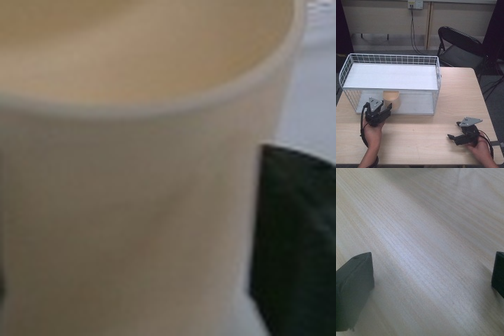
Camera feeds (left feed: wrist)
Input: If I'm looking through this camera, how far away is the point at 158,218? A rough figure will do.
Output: About 11 cm.
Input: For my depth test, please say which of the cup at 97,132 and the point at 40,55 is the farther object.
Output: The point at 40,55 is the farther one.
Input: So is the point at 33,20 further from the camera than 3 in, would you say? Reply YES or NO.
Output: YES
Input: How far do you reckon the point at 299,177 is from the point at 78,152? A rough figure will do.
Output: Somewhere around 3 cm.
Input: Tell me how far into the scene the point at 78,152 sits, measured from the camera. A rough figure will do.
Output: Maybe 10 cm.
